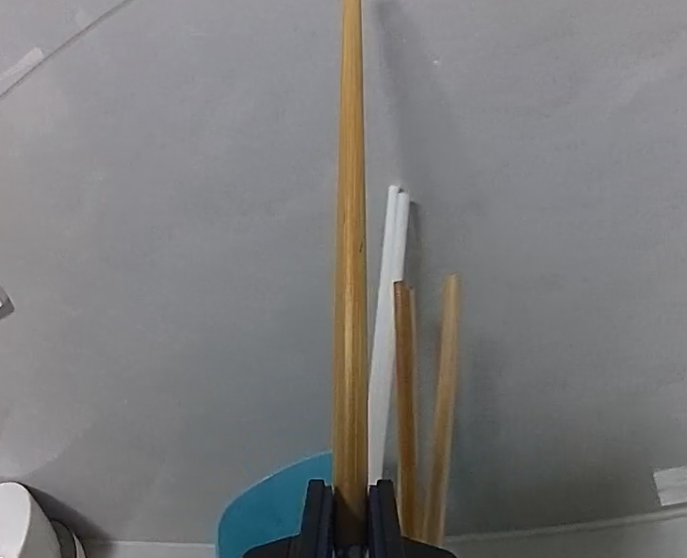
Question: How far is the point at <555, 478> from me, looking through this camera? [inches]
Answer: 10.7 inches.

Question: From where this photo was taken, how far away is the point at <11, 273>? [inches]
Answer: 10.9 inches.

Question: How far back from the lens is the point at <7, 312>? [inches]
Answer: 11.7 inches.

